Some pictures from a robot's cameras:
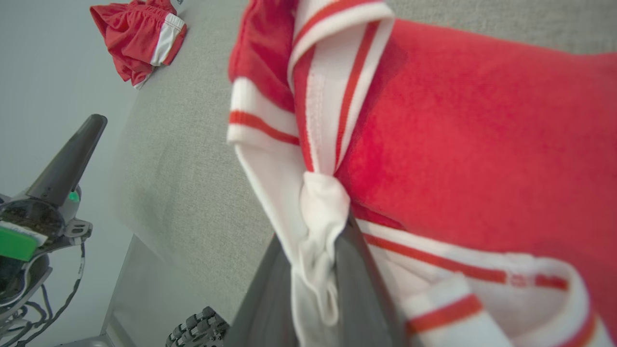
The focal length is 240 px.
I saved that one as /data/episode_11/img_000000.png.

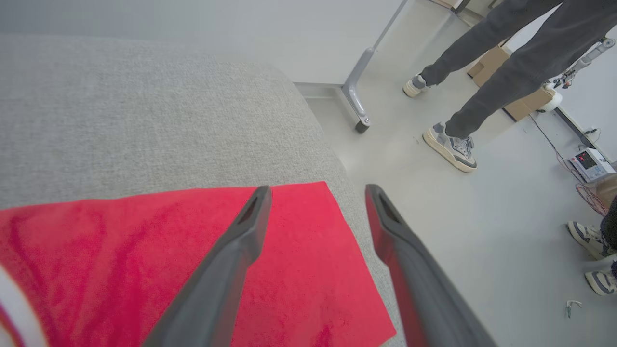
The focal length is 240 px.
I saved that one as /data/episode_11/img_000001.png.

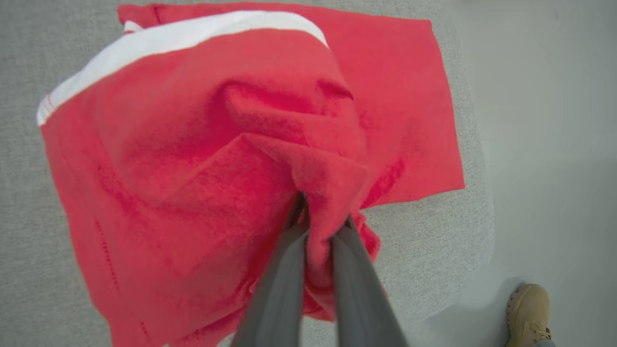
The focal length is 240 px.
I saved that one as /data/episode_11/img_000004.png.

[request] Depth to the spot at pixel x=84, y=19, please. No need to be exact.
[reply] Its depth is about 0.14 m.
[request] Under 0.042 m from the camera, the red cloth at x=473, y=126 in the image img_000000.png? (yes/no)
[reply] no
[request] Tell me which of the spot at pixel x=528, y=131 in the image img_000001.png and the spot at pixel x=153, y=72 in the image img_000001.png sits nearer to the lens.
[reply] the spot at pixel x=153, y=72 in the image img_000001.png
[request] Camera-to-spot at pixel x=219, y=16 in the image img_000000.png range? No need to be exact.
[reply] Roughly 0.31 m.
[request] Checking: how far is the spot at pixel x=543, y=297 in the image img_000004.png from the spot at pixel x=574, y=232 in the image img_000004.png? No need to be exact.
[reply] Somewhere around 0.26 m.
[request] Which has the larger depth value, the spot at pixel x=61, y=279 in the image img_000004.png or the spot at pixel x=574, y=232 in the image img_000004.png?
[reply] It would be the spot at pixel x=574, y=232 in the image img_000004.png.
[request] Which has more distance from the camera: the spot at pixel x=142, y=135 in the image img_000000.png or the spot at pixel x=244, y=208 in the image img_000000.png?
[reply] The spot at pixel x=142, y=135 in the image img_000000.png, it's more distant.
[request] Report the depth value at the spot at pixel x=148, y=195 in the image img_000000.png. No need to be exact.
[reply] The camera is 0.30 m from the spot at pixel x=148, y=195 in the image img_000000.png.
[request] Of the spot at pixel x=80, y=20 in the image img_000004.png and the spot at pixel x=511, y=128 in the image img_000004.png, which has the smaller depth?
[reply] The spot at pixel x=80, y=20 in the image img_000004.png is closer to the camera.
